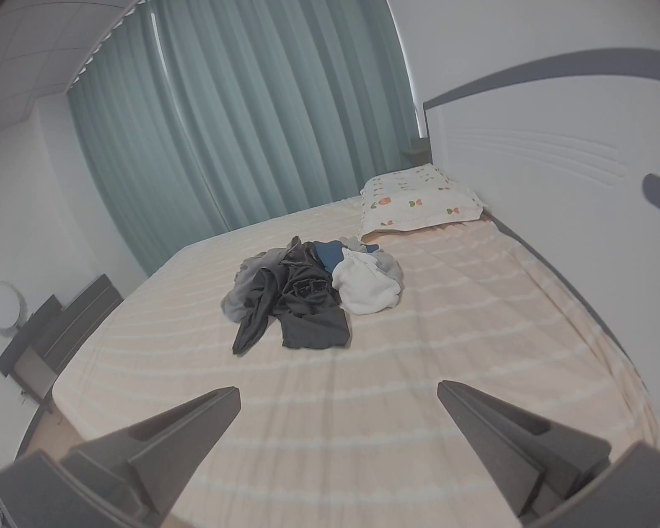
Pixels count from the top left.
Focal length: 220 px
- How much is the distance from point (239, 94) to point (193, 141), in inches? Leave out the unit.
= 21.5
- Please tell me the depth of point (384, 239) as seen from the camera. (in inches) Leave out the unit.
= 27.5
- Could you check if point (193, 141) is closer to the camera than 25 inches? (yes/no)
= no
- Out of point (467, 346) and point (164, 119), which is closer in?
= point (467, 346)
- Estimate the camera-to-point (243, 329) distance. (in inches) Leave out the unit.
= 19.8
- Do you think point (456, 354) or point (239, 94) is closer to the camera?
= point (456, 354)
